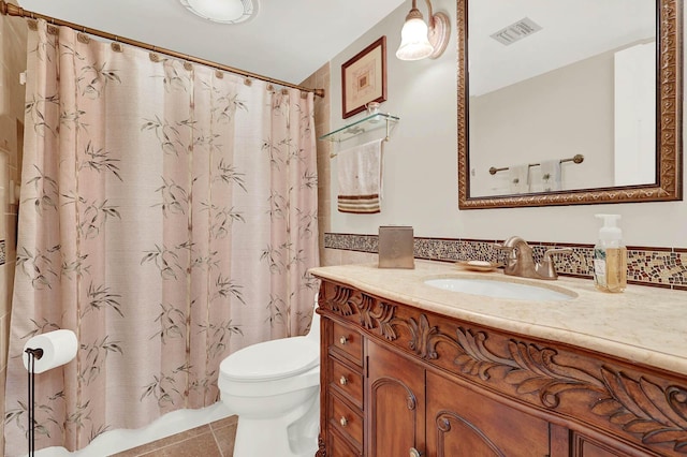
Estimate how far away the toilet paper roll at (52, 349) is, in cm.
115.0
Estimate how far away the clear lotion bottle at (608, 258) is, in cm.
76.1
